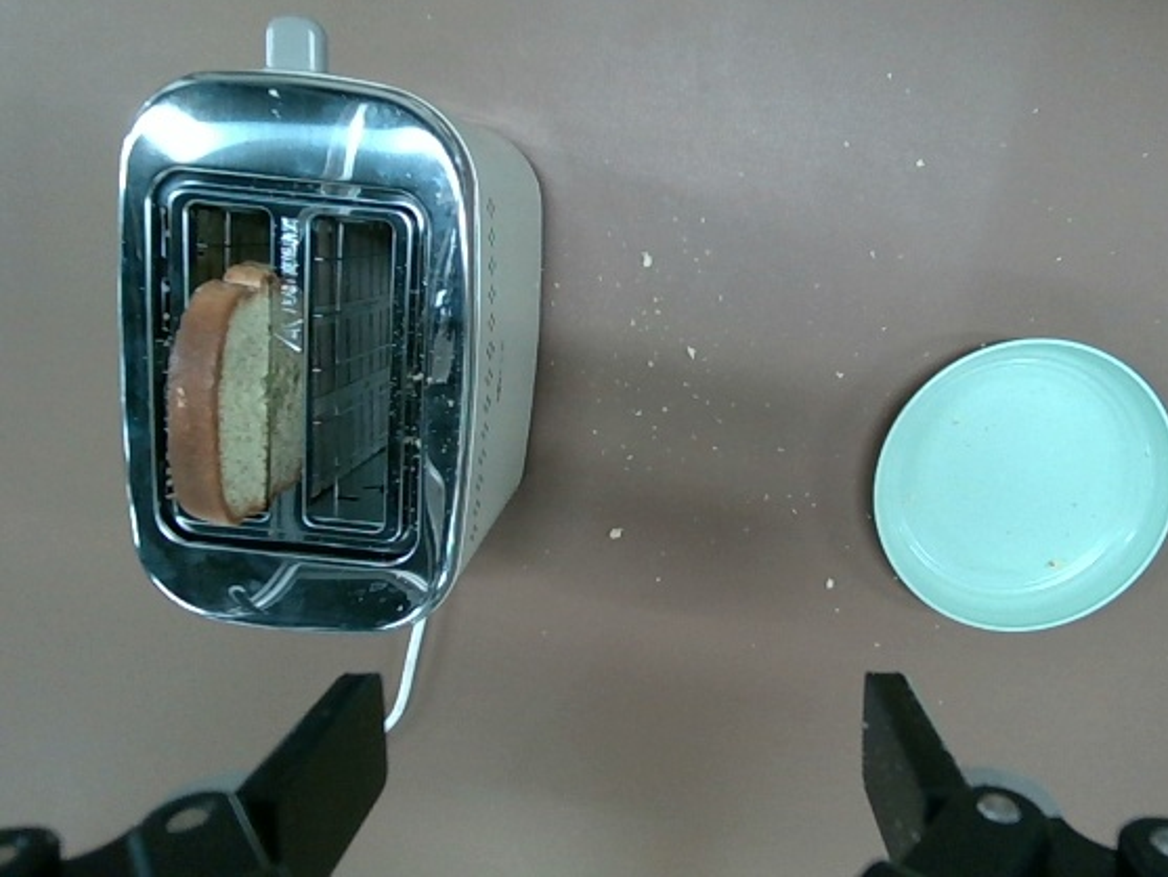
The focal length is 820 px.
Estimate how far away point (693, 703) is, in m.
0.58
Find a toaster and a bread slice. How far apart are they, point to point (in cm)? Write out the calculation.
Toaster: pixel (388, 210), depth ≈ 33.6 cm
Bread slice: pixel (235, 374), depth ≈ 31.6 cm
Difference in the image plane ≈ 8.6 cm
Depth difference = 33.6 - 31.6 = 2.0 cm
Total distance = sqrt(difference in the image plane^2 + depth difference^2) = sqrt(8.6^2 + 2.0^2) = 8.8 cm
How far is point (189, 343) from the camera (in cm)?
30.4
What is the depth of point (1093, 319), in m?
0.53
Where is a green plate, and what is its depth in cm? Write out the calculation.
Pixel: (1028, 473)
Opposite edges: (1027, 340), (1027, 628)
Apparent size = 628 - 340 = 288 px
Real size ≈ 19.8 cm
Distance = focal length * real size / apparent size = 820 * 19.8 / 288 = 56.4 cm
